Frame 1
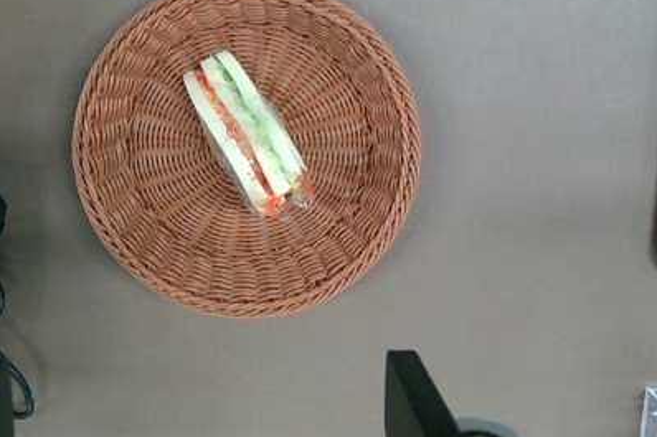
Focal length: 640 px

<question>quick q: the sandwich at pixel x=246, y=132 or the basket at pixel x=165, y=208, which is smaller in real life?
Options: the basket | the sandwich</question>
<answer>the sandwich</answer>
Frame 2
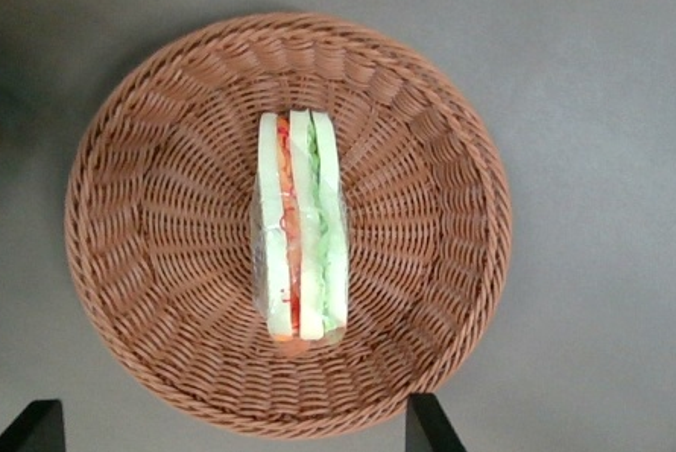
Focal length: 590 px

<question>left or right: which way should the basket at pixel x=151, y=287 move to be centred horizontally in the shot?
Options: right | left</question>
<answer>right</answer>
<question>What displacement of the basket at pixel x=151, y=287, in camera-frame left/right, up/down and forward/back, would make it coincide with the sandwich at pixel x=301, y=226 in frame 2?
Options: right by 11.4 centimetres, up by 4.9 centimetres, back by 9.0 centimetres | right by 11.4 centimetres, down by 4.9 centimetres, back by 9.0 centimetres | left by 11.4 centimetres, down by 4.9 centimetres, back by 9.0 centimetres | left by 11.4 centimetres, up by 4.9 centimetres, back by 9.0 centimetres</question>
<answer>right by 11.4 centimetres, up by 4.9 centimetres, back by 9.0 centimetres</answer>
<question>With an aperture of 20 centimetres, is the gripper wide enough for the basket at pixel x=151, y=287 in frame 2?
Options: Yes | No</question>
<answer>No</answer>
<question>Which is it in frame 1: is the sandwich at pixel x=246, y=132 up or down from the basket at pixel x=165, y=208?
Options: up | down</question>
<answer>up</answer>
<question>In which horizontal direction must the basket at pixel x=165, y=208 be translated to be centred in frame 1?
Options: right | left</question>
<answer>right</answer>
